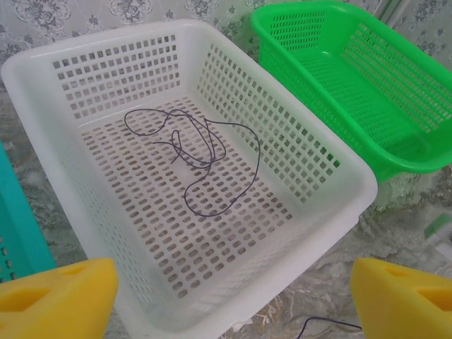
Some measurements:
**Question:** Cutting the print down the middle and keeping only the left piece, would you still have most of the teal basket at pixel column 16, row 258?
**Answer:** yes

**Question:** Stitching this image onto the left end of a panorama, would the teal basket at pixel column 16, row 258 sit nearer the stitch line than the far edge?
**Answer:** no

